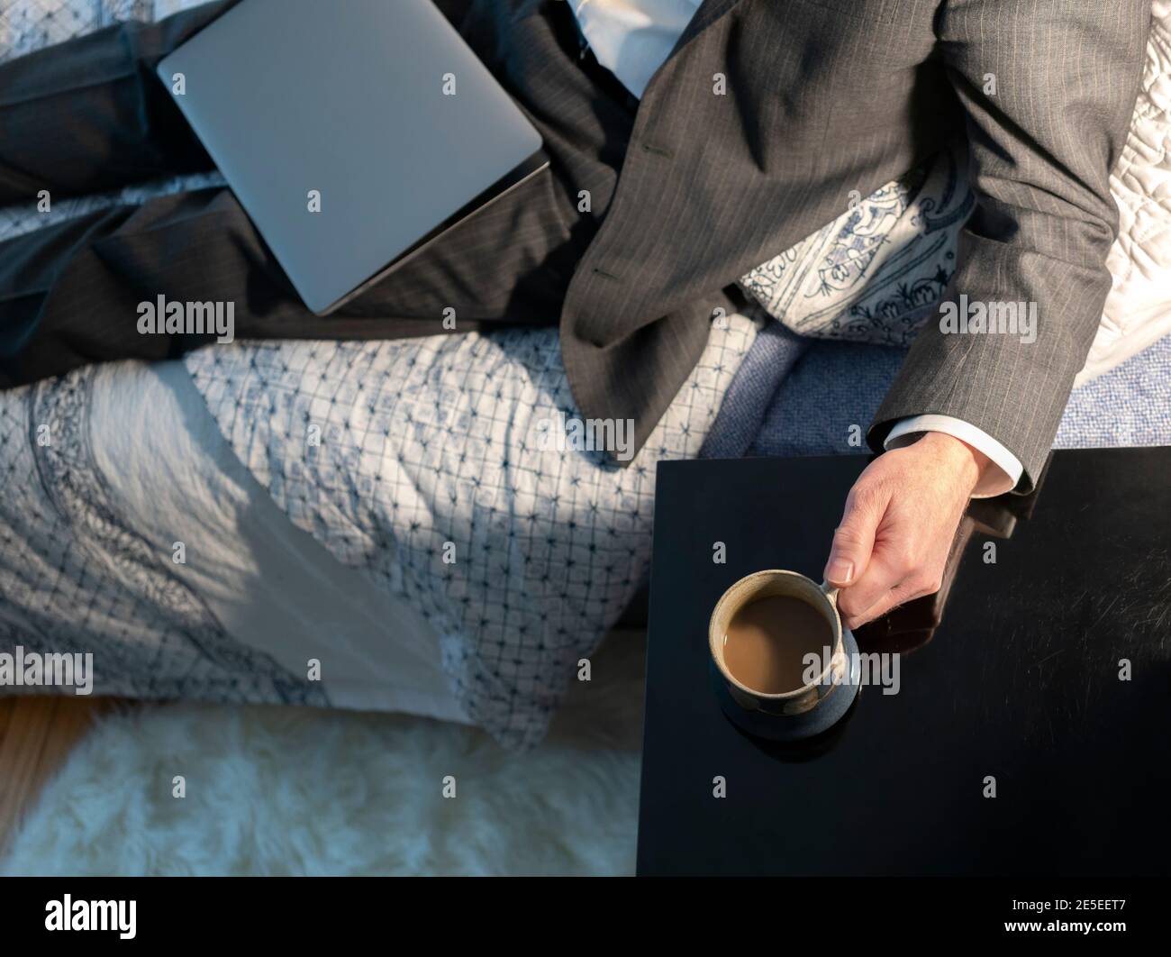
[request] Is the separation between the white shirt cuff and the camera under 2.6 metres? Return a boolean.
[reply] true
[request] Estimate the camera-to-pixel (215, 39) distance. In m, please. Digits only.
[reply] 1.55
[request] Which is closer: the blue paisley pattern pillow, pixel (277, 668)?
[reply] blue paisley pattern pillow
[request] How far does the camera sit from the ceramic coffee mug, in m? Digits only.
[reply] 1.13
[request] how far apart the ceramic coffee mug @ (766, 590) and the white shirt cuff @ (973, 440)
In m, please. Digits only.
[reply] 0.21
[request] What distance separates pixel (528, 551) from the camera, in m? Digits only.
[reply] 1.51
